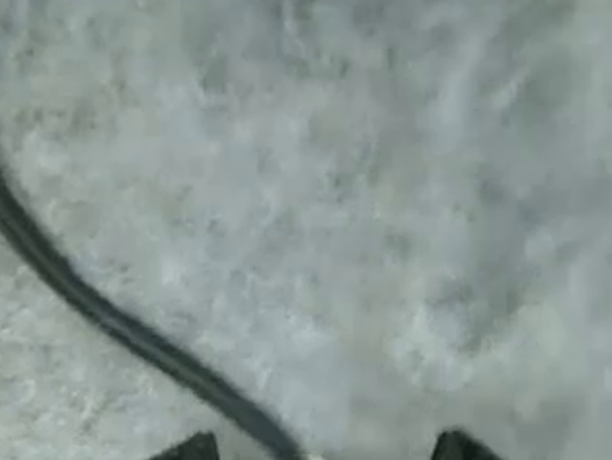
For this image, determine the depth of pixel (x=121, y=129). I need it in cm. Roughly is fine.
I'd estimate 11cm.
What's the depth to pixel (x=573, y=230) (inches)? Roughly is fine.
That's 5in.
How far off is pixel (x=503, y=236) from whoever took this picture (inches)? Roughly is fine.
I'd say 5in.
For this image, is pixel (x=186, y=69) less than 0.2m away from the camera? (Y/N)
Y
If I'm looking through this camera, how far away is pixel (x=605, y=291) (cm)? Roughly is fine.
Roughly 13cm from the viewpoint.
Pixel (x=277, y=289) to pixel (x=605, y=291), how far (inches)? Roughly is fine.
About 2in.
